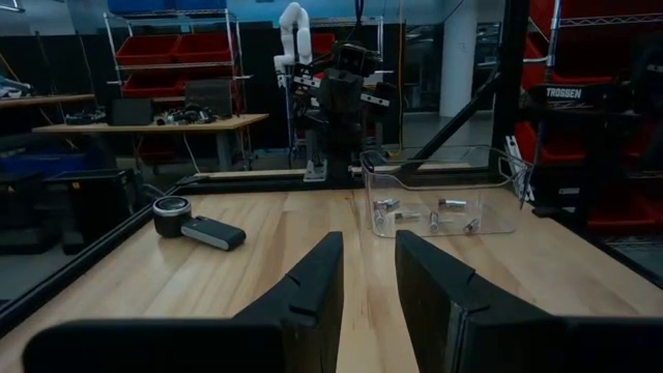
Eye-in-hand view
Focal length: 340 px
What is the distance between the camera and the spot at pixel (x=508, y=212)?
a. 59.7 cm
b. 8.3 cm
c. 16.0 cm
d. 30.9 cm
a

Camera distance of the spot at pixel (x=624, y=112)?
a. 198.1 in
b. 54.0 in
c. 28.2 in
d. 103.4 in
c

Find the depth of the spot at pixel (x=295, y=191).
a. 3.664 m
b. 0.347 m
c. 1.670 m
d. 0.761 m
d

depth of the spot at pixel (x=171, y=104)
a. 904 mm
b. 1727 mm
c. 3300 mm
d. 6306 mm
c

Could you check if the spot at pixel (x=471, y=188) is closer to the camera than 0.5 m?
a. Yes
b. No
b

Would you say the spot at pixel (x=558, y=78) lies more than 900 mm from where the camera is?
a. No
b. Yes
b

